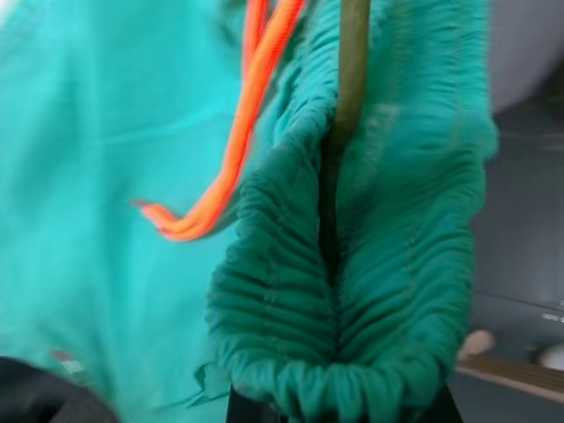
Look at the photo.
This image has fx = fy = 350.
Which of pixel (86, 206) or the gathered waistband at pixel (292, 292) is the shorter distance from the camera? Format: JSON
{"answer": "gathered waistband at pixel (292, 292)"}
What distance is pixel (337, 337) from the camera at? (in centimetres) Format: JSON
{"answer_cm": 7.4}
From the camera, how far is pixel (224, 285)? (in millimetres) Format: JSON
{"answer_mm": 69}
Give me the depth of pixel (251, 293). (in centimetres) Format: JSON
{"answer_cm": 6.9}
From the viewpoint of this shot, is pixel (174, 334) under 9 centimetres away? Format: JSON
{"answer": false}
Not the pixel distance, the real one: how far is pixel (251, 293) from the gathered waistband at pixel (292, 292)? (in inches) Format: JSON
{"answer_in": 0.3}
